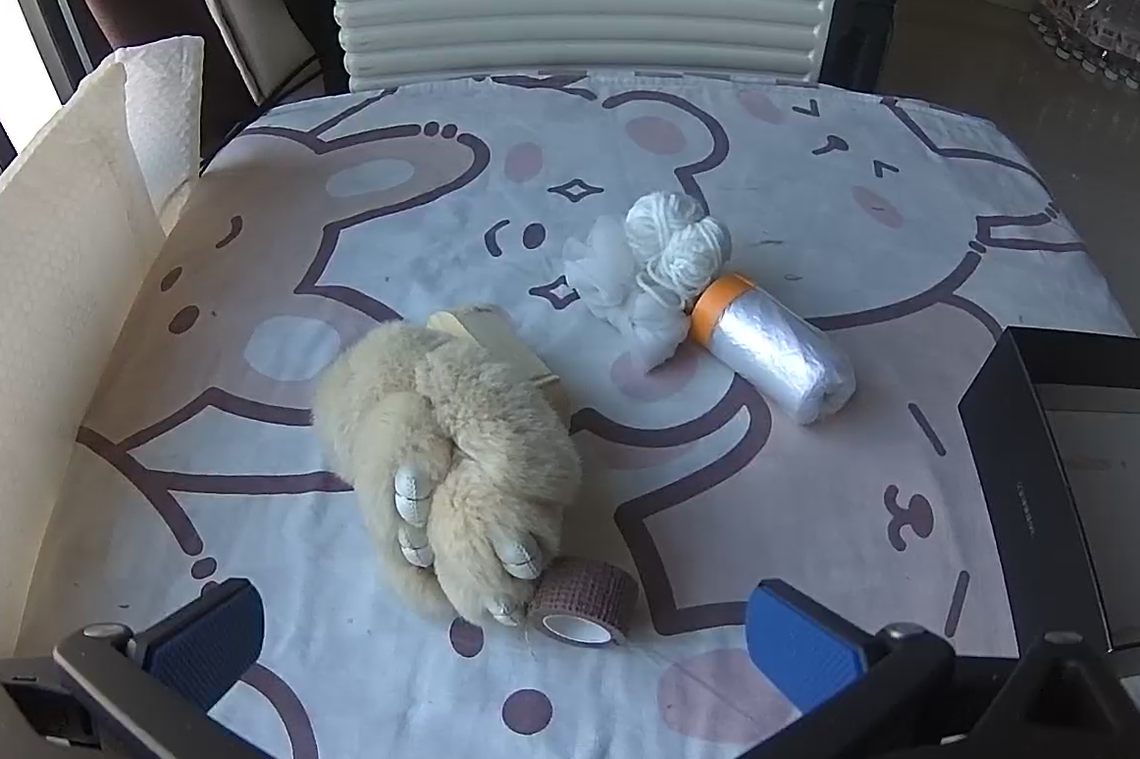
To grasp the plush toy seen at x=454, y=454, what opening width is needed? [cm] Number only.
9.2

Test: the tape roll width greater than 3 cm? True or false?
true

What's the distance from my viewpoint to the plush toy seen at x=454, y=454? [cm] Number only.
28.7

